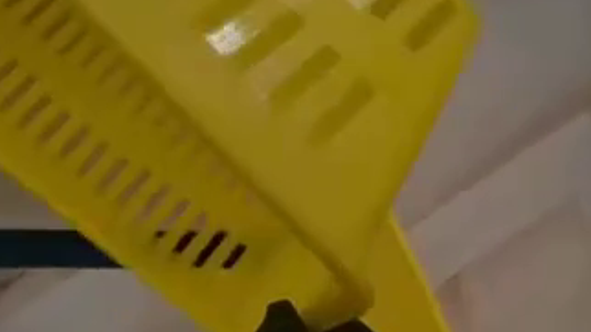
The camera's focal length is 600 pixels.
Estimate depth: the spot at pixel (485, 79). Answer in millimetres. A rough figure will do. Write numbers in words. Three hundred ninety-one millimetres.
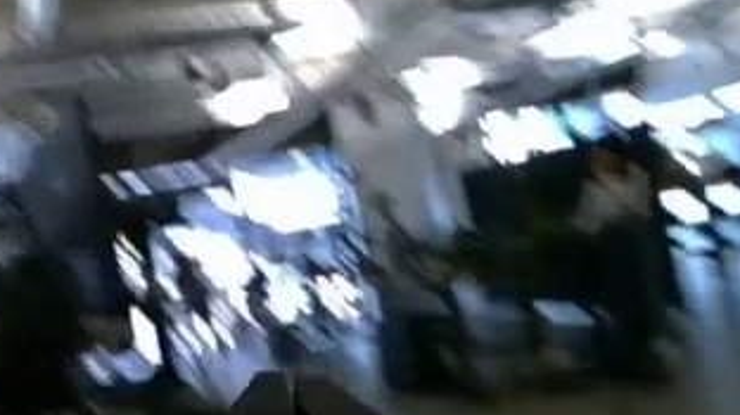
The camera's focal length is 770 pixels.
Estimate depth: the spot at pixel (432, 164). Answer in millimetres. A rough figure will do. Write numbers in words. Four thousand eight hundred thirty-three millimetres.
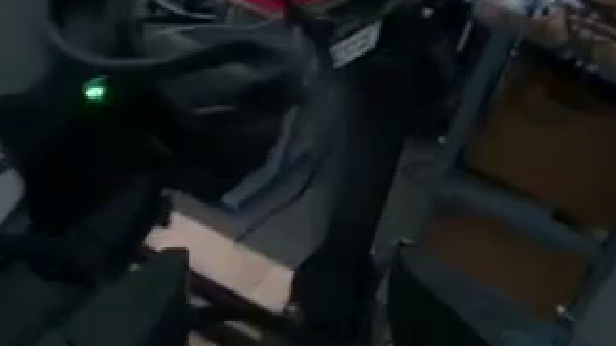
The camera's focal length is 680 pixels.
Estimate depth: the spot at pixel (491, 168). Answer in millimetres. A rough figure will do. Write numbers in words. Two thousand four hundred twenty-nine millimetres.
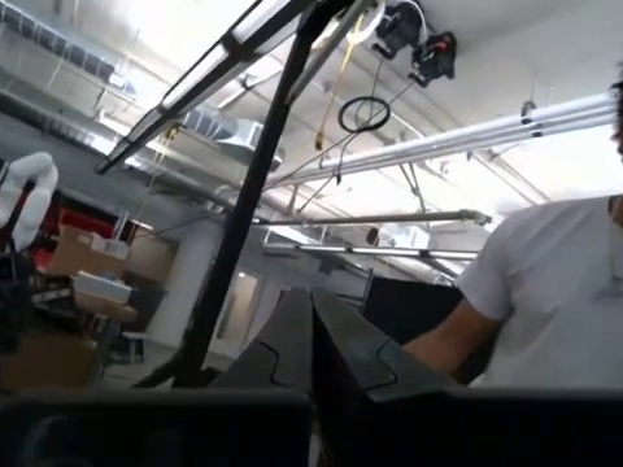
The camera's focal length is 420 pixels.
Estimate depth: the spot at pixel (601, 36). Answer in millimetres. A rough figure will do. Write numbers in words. Two thousand three hundred eleven millimetres.
